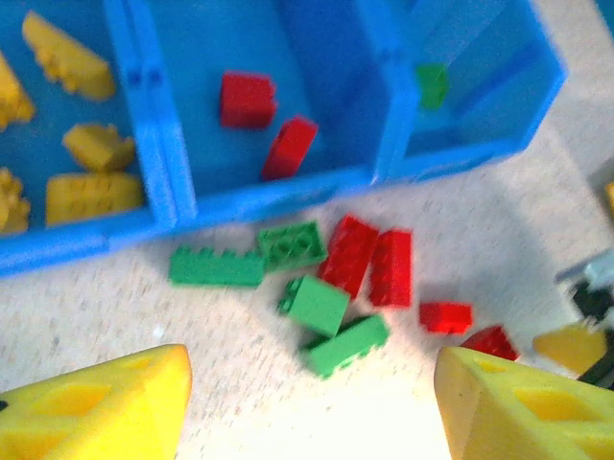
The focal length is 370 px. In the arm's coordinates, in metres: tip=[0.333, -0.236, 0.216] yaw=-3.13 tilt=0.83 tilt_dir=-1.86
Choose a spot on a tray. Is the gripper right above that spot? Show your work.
Tray: at (164, 164)
Where the gripper would land: (229, 354)
Offset right in the picture ≈ -0.052 m
Offset up in the picture ≈ 0.099 m
Picture right, in the arm's axes = (cos(yaw), sin(yaw)) = (cos(-3.13), sin(-3.13)) = (-1.000, -0.012)
Picture up, in the arm's axes = (-sin(yaw), cos(yaw)) = (0.012, -1.000)
Move = offset right * picture right + offset up * picture up = -0.052 * (-1.000, -0.012) + 0.099 * (0.012, -1.000) = (0.053, -0.098) m
Goal = tip + move = (0.333, -0.236) + (0.053, -0.098) = (0.386, -0.334) m
Distance to move = sqrt(0.053^2 + (-0.098)^2) = 0.111 m
Lined up (within 0.02 m)? 0.111 >= 0.02, so no
